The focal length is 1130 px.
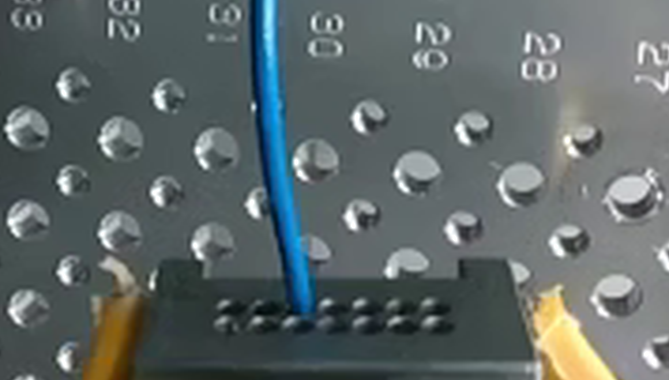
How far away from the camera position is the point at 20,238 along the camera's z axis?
9.30 inches

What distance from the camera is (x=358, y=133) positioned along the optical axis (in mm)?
217

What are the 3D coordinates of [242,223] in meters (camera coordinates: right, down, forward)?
(-0.019, 0.007, 0.227)

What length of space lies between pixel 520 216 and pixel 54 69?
0.315 feet

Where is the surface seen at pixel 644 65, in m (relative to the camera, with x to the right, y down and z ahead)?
(0.056, -0.022, 0.205)

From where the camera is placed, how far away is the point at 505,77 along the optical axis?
0.210m

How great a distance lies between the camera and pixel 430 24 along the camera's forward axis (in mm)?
209

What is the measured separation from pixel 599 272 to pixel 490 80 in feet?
0.140

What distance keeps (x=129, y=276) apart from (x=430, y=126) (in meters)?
0.071

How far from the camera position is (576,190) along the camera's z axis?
21.4 centimetres

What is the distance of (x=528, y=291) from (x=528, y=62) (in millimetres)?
45

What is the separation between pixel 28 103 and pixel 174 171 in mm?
33

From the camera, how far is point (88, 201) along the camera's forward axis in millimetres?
231

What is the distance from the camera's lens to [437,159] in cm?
21.6

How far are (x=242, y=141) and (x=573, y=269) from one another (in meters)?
0.069

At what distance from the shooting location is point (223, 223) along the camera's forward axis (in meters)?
0.228

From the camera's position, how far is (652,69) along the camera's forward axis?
0.672 ft

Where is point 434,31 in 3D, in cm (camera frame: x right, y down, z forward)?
(1.8, -2.9, 20.9)
